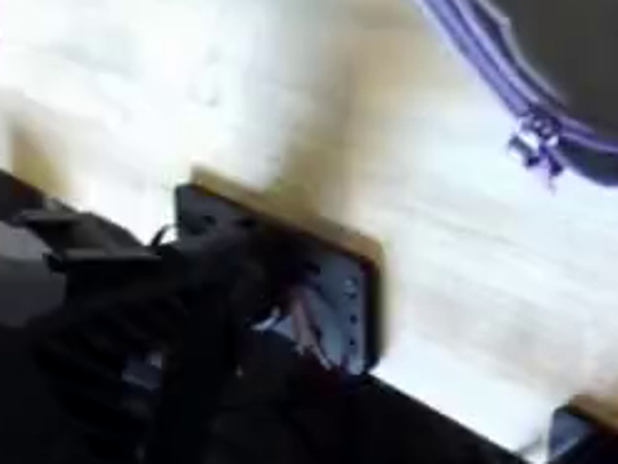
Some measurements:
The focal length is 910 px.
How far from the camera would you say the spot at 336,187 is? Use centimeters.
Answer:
52.1
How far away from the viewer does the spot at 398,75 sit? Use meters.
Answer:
0.457
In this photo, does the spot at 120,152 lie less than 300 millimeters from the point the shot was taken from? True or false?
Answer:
False.
